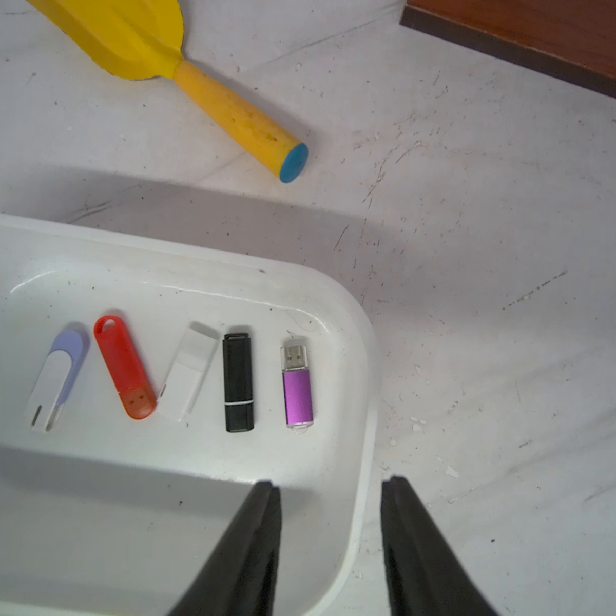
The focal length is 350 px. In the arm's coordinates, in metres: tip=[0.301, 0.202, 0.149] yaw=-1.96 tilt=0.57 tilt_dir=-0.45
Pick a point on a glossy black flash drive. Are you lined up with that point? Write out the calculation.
Glossy black flash drive: pixel (237, 345)
Going straight down, the gripper lands at: (323, 408)
Gap right in the image ≈ -0.055 m
Gap up in the image ≈ 0.038 m
Image right, in the arm's axes = (cos(yaw), sin(yaw)) = (cos(-1.96), sin(-1.96)) = (-0.379, -0.925)
Image up, in the arm's axes = (-sin(yaw), cos(yaw)) = (0.925, -0.379)
Move = gap right × image right + gap up × image up = -0.055 × (-0.379, -0.925) + 0.038 × (0.925, -0.379) = (0.056, 0.036) m
New position = tip + move = (0.301, 0.202) + (0.056, 0.036) = (0.357, 0.238) m
Distance to move = √(0.056² + 0.036²) = 0.067 m
Lined up (within 0.02 m)? 0.067 ≥ 0.02, so no
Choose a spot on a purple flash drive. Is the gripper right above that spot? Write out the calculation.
Purple flash drive: pixel (295, 351)
Going straight down, the gripper lands at: (323, 408)
Gap right in the image ≈ -0.018 m
Gap up in the image ≈ 0.035 m
Image right, in the arm's axes = (cos(yaw), sin(yaw)) = (cos(-1.96), sin(-1.96)) = (-0.379, -0.925)
Image up, in the arm's axes = (-sin(yaw), cos(yaw)) = (0.925, -0.379)
Move = gap right × image right + gap up × image up = -0.018 × (-0.379, -0.925) + 0.035 × (0.925, -0.379) = (0.039, 0.003) m
New position = tip + move = (0.301, 0.202) + (0.039, 0.003) = (0.340, 0.205) m
Distance to move = √(0.039² + 0.003²) = 0.039 m
Lined up (within 0.02 m)? 0.039 ≥ 0.02, so no
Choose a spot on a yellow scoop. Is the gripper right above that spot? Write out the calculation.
Yellow scoop: pixel (131, 33)
Going straight down, the gripper lands at: (323, 408)
Gap right in the image ≈ -0.131 m
Gap up in the image ≈ 0.232 m
Image right, in the arm's axes = (cos(yaw), sin(yaw)) = (cos(-1.96), sin(-1.96)) = (-0.379, -0.925)
Image up, in the arm's axes = (-sin(yaw), cos(yaw)) = (0.925, -0.379)
Move = gap right × image right + gap up × image up = -0.131 × (-0.379, -0.925) + 0.232 × (0.925, -0.379) = (0.264, 0.033) m
New position = tip + move = (0.301, 0.202) + (0.264, 0.033) = (0.565, 0.235) m
Distance to move = √(0.264² + 0.033²) = 0.266 m
Lined up (within 0.02 m)? 0.266 ≥ 0.02, so no
